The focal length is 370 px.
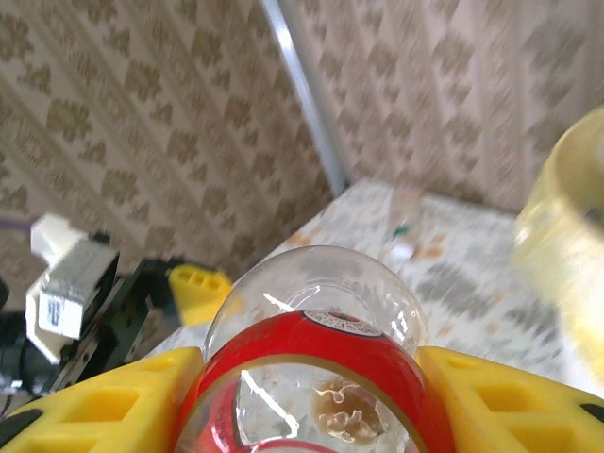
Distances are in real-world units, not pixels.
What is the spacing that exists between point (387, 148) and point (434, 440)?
0.809m

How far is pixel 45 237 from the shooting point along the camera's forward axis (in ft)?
0.697

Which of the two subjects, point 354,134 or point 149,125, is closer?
point 149,125

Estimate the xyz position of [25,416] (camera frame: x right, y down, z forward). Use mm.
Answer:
(-46, 32, 61)

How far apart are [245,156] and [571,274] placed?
69.2cm

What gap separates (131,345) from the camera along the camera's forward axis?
0.896ft

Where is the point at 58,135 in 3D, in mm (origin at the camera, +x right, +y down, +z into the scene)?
(-404, -149, 600)

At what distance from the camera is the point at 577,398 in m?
0.063

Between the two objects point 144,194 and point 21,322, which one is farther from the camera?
point 144,194

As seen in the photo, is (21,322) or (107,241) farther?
(21,322)

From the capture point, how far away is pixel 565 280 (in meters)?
0.229

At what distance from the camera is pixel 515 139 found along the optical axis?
0.587 meters

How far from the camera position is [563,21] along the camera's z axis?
447 mm

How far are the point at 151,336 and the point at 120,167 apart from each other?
0.363m

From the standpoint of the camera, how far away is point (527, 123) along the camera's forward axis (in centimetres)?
55.7

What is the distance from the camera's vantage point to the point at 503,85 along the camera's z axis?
54.8 cm

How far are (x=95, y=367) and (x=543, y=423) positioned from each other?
266 mm

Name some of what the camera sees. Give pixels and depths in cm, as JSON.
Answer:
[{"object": "red label", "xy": [316, 362], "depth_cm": 6.4}]
